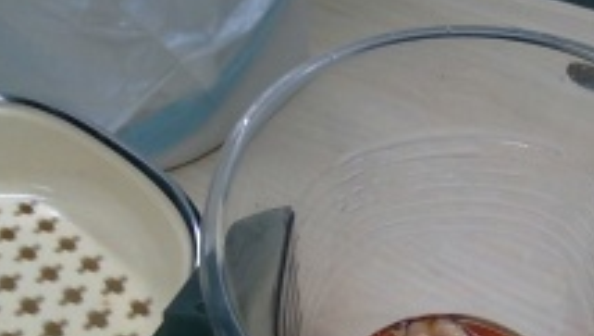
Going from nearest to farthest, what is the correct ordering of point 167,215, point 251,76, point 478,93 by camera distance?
point 478,93 → point 167,215 → point 251,76

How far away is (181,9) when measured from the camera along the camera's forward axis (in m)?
0.303

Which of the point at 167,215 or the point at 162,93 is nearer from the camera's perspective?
the point at 167,215

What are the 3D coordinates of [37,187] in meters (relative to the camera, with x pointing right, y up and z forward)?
(-0.080, -0.007, 0.206)

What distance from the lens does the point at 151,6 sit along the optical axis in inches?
11.54

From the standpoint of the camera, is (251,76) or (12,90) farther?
(251,76)

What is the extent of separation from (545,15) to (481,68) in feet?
1.263

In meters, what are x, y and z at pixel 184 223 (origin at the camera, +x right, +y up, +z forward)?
(-0.026, -0.014, 0.152)

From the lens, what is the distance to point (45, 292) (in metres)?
0.174

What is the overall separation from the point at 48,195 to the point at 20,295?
1.52 inches

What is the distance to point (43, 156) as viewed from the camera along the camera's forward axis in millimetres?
202

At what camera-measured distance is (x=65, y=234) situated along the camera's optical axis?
191 mm

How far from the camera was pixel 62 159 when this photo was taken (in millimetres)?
197

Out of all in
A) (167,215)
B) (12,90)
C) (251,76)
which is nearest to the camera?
(167,215)

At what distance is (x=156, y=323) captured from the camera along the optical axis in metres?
0.158

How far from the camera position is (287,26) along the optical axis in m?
0.389

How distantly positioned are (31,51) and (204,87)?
0.079 metres

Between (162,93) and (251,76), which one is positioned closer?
(162,93)

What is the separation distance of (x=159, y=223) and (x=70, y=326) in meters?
0.034

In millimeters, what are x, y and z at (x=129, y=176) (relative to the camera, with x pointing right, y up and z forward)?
(-45, -3, 175)

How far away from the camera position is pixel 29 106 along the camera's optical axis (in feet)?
0.660

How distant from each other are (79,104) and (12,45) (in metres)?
0.039

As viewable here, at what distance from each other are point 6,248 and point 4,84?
14.8 cm
